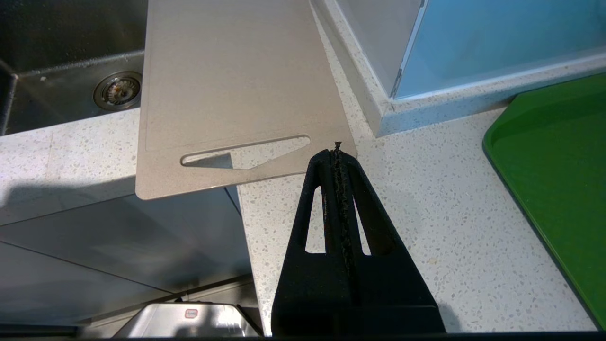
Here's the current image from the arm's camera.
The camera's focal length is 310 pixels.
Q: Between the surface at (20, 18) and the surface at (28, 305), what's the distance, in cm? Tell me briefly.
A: A straight line from the surface at (20, 18) to the surface at (28, 305) would be 58.6cm long.
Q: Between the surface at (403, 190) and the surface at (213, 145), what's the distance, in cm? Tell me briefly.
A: A straight line from the surface at (403, 190) to the surface at (213, 145) would be 20.4cm long.
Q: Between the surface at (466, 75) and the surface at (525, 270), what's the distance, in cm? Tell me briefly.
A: A straight line from the surface at (466, 75) to the surface at (525, 270) would be 18.5cm long.
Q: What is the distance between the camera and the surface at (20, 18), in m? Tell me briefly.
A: The camera sees the surface at (20, 18) at a depth of 0.619m.
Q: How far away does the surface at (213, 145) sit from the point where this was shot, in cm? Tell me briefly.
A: The surface at (213, 145) sits 33.3cm from the camera.
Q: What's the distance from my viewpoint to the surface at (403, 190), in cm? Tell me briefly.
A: The camera sees the surface at (403, 190) at a depth of 29.5cm.
